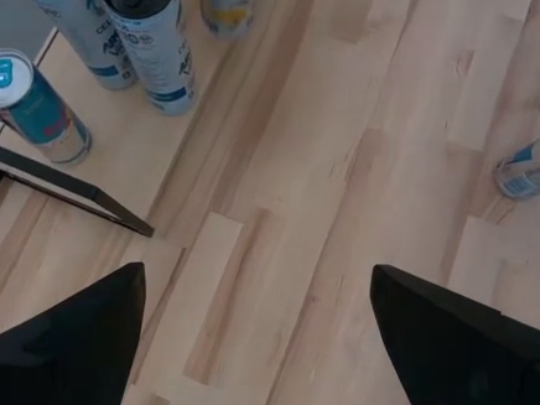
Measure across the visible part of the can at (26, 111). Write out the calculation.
True span ≈ 4.8 cm
Edges: (11, 127), (51, 87)
Apparent span = √((51 - 11)² + (127 - 87)²) = 57 px
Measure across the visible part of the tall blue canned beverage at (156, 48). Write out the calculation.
True span ≈ 5.0 cm
Edges: (129, 55), (187, 42)
Apparent span = √((187 - 129)² + (55 - 42)²) = 59 px
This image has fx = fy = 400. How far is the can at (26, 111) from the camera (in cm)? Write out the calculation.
Depth = focal length · true span / apparent span = 400 · 4.8 / 57 = 33.7 cm
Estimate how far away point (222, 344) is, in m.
0.429
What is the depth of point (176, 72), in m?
0.368
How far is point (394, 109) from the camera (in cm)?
48.3
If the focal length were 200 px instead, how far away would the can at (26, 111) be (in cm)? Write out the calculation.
Depth = focal length · true span / apparent span = 200 · 4.8 / 57 = 16.8 cm
